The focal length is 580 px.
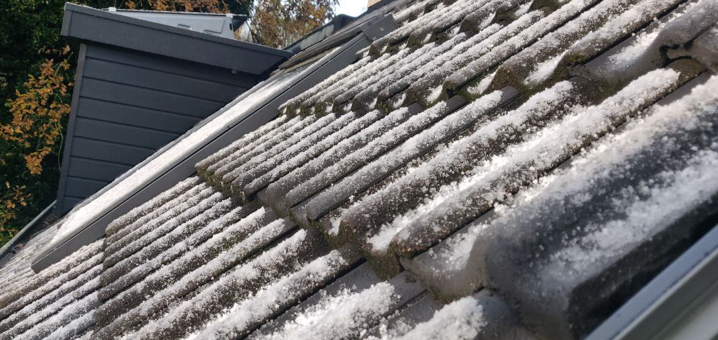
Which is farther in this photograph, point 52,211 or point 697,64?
point 52,211

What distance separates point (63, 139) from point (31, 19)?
2.50m

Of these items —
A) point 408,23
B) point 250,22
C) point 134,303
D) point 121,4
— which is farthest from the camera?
point 250,22

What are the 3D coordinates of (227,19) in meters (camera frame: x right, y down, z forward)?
(-1.59, -1.83, 6.99)

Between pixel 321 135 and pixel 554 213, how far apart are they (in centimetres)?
151

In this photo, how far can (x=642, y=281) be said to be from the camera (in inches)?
27.1

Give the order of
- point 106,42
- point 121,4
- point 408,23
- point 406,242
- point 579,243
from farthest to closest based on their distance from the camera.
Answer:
1. point 121,4
2. point 106,42
3. point 408,23
4. point 406,242
5. point 579,243

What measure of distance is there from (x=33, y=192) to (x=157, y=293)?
1171 cm

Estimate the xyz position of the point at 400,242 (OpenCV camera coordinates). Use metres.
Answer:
(0.08, 0.13, 1.07)

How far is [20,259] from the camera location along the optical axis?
4618mm

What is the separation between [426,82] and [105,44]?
487cm

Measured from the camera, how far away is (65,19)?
5701 mm

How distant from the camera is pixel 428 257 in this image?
103 centimetres

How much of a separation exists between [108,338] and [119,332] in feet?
0.14

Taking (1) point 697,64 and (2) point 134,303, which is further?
(2) point 134,303

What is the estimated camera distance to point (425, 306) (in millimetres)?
1003

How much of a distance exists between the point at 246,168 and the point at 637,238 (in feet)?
6.28

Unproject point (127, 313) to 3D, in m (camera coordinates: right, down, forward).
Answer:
(-0.69, 0.42, 1.70)

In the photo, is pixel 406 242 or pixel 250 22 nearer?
pixel 406 242

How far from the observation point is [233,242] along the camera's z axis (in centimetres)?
179

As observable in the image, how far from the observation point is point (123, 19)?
568 cm

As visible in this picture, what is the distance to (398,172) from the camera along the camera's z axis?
1.46m

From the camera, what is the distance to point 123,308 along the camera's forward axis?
5.83 ft
